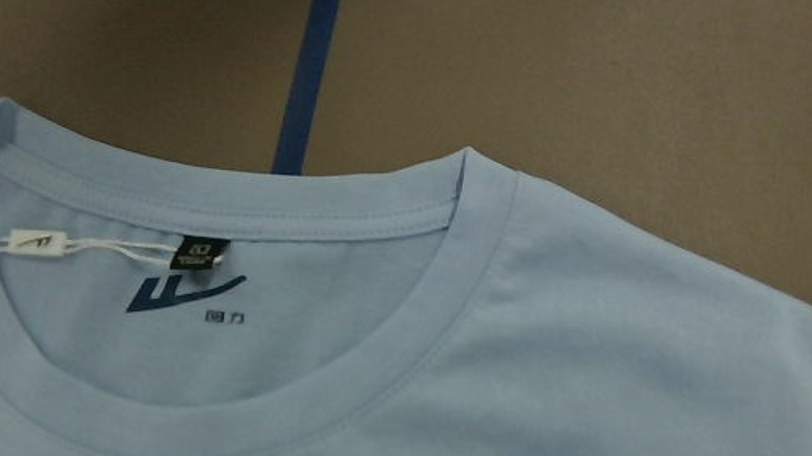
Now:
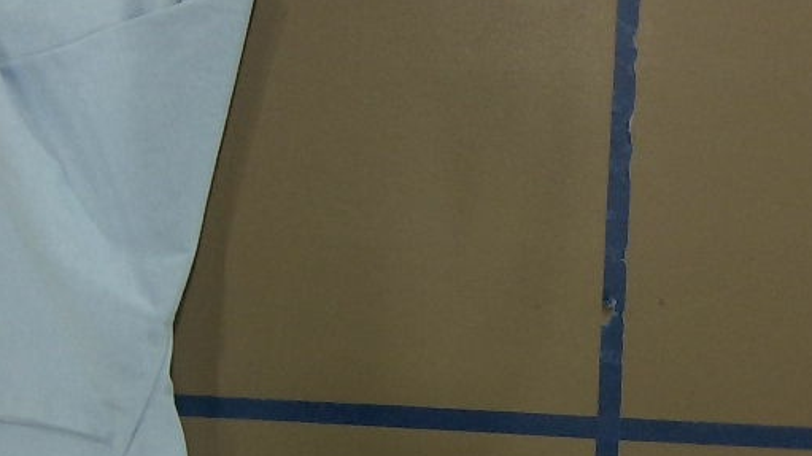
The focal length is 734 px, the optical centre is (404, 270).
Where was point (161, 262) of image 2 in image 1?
out of view
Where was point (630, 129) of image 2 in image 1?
out of view
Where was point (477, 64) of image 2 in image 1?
out of view
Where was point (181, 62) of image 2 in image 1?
out of view
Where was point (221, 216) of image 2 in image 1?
out of view
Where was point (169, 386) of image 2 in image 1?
out of view
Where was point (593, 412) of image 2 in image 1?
out of view
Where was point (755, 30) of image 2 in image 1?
out of view
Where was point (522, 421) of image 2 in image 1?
out of view
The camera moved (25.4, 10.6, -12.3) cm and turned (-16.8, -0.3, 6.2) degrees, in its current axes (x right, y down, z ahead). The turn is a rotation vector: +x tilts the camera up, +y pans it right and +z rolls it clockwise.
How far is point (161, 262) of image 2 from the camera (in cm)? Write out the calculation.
Match in image 1: out of view, so can't triangulate
Estimated depth ≈ 33.3 cm
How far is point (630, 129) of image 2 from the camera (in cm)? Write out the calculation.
Match in image 1: out of view, so can't triangulate
Estimated depth ≈ 32.9 cm
